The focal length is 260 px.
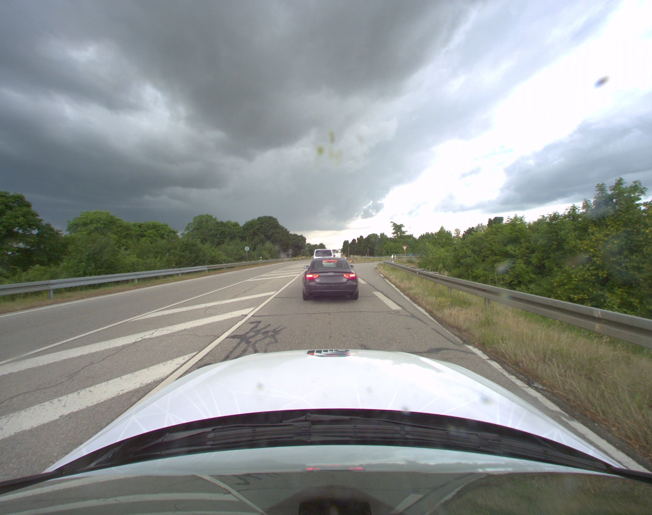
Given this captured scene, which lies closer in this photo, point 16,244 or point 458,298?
point 458,298

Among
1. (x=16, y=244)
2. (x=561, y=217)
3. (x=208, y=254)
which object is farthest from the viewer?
(x=16, y=244)

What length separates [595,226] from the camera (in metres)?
14.3

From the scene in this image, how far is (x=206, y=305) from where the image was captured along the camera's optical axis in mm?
7875

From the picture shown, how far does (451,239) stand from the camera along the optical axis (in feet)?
253

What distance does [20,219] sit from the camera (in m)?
26.0

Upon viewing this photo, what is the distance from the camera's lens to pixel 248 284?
13139 mm

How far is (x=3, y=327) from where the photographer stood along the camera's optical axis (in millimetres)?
5756

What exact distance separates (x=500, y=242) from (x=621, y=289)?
11.3 metres

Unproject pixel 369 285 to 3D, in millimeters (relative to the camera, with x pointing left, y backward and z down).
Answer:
(-1999, -12208, 1278)

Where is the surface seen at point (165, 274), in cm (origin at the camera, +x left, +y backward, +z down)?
(949, -1525, 98)

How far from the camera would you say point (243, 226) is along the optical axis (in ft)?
239

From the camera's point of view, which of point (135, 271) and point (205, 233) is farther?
point (205, 233)

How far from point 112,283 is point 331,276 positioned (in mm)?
12591

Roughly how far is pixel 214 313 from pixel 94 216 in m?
43.6

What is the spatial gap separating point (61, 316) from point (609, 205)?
915 inches

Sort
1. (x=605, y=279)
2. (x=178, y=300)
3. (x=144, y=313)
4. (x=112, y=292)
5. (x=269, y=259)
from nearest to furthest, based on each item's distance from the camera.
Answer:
(x=144, y=313) → (x=178, y=300) → (x=112, y=292) → (x=605, y=279) → (x=269, y=259)

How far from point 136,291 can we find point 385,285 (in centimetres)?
1094

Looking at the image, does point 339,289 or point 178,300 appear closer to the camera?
point 339,289

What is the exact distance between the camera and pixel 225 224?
6096 centimetres

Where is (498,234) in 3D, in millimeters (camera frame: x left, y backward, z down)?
(-14985, -22676, -1958)

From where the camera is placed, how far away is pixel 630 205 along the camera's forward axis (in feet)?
40.3

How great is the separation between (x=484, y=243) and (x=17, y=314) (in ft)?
92.7
